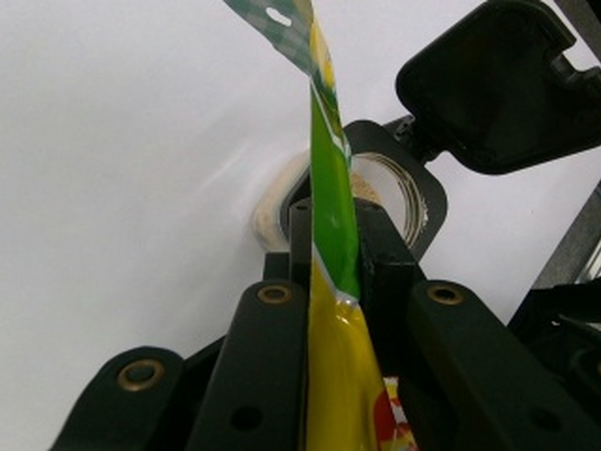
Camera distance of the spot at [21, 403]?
Approximately 21.8 centimetres
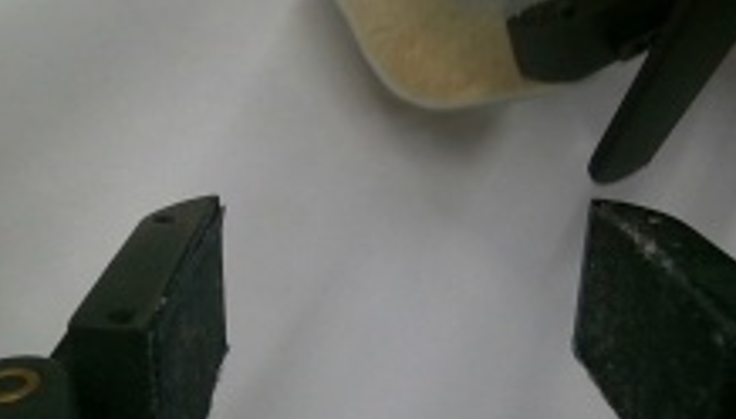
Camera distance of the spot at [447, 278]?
Approximately 18.4 centimetres
